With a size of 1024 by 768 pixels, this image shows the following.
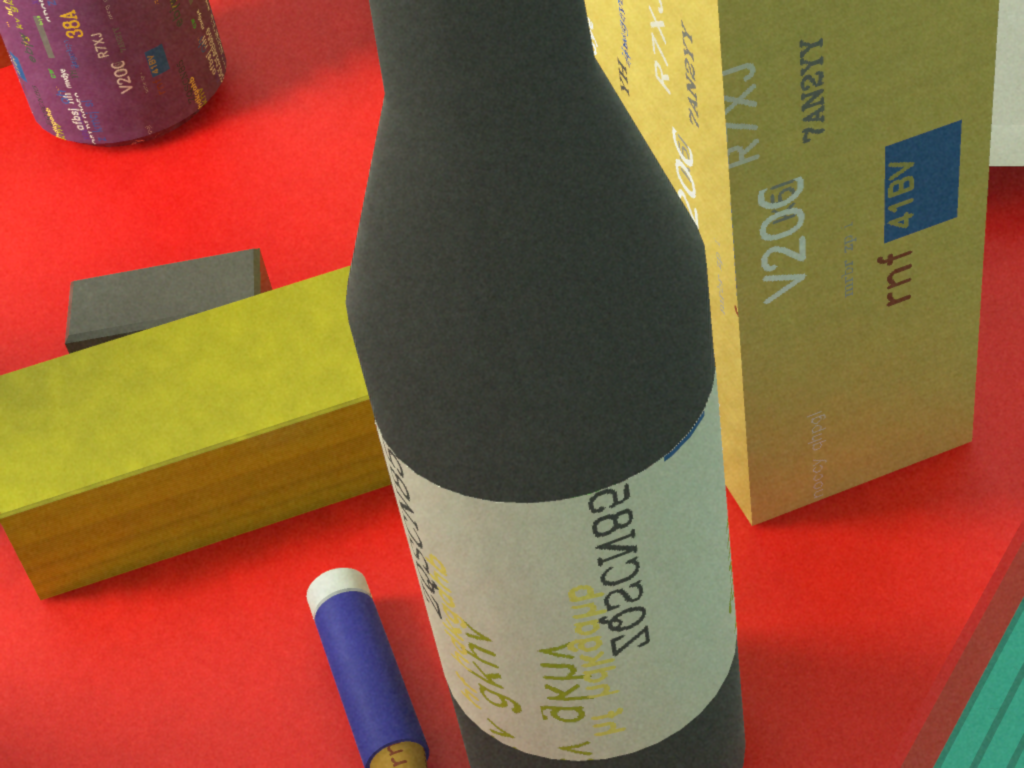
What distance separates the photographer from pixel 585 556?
0.304 metres

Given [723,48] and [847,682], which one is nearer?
[723,48]

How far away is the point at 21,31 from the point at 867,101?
0.962ft

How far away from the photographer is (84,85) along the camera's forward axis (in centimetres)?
55.5

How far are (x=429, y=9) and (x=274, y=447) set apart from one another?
0.207 meters

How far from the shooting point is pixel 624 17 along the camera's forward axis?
1.271 feet

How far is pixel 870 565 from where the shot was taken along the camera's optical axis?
1.378 ft

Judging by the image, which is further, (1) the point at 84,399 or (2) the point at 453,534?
(1) the point at 84,399

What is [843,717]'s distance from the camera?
39.2 cm

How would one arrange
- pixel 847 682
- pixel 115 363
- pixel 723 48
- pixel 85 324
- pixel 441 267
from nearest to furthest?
pixel 441 267, pixel 723 48, pixel 847 682, pixel 115 363, pixel 85 324

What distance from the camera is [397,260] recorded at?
276 millimetres

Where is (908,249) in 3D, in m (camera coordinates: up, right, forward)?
(0.029, 0.085, 0.389)

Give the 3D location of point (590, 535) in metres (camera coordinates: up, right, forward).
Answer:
(-0.025, 0.013, 0.300)

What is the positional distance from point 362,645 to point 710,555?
0.108 m

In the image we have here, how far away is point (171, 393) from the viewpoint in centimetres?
44.6

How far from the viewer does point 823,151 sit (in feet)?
1.188

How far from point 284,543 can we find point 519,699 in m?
0.129

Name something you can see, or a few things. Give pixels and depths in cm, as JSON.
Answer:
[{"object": "block", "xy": [185, 435], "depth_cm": 43.5}]
